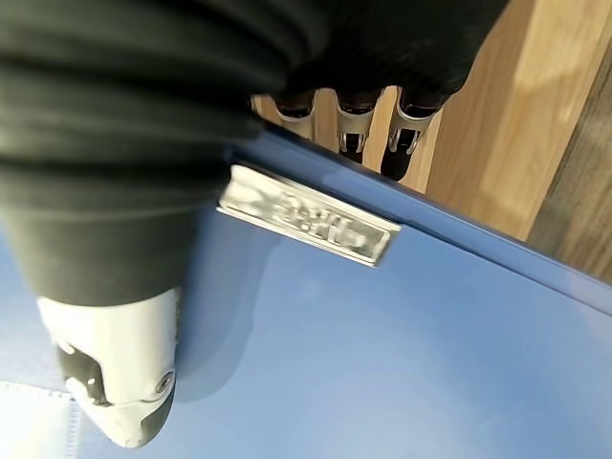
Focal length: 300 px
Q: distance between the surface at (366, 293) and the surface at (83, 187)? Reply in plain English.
The direct distance between the surface at (366, 293) and the surface at (83, 187) works out to 8.2 cm.

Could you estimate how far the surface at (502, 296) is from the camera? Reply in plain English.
Along the camera's viewing axis, the surface at (502, 296) is 9.7 cm out.

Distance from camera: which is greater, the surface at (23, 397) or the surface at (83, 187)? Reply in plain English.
Between the surface at (23, 397) and the surface at (83, 187), the object deeper in the scene is the surface at (23, 397).

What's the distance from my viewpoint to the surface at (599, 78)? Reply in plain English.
The depth of the surface at (599, 78) is 42.7 cm.

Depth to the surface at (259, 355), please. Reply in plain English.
The surface at (259, 355) lies at roughly 10.7 cm from the camera.

